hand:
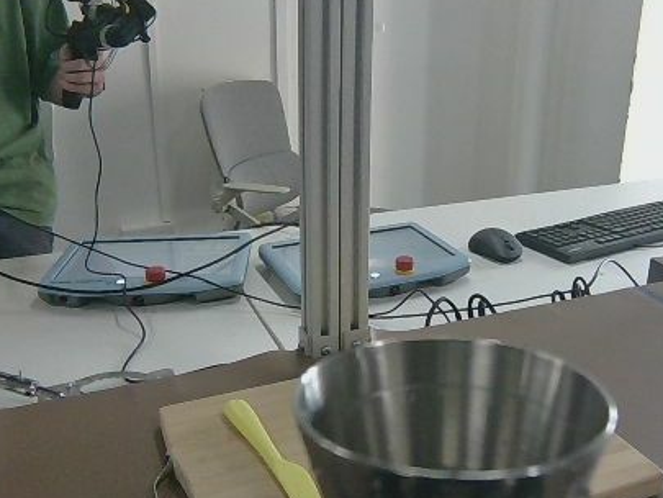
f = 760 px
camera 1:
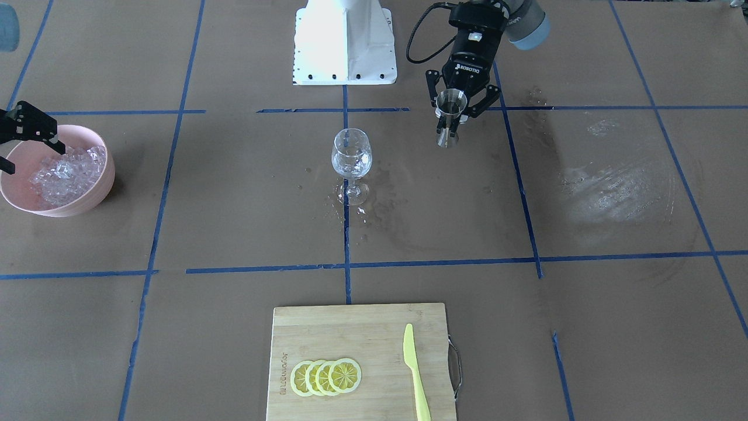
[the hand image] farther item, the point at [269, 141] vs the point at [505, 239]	The point at [269, 141].
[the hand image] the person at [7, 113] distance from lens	1.49 m.
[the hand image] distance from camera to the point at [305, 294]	0.73 m.
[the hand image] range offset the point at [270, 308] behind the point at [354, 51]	0.45 m.
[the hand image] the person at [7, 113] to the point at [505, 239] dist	0.96 m.
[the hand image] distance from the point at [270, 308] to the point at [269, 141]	1.50 m.
